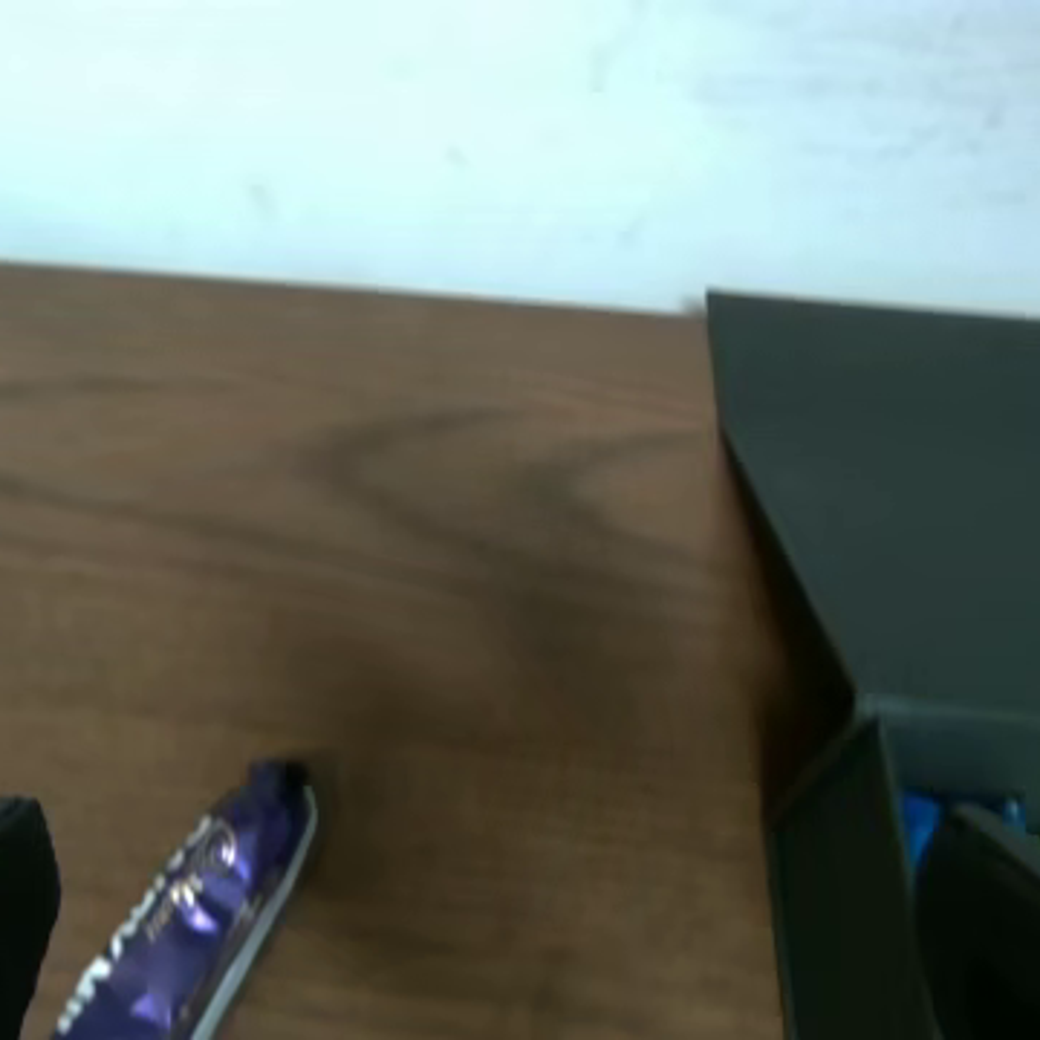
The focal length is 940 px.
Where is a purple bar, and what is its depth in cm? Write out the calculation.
Position in the image: (195, 908)
Edges: (151, 881), (255, 960)
Size in pixels = √((255 - 151)² + (960 - 881)²) = 131 px
Real size ≈ 3.4 cm
Depth = focal length · real size / size in pixels = 940 · 3.4 / 131 = 24.4 cm
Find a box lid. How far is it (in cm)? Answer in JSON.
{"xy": [992, 550], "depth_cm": 29.6}
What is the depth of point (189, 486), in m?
0.35
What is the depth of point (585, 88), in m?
0.38
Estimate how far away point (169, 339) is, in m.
0.40
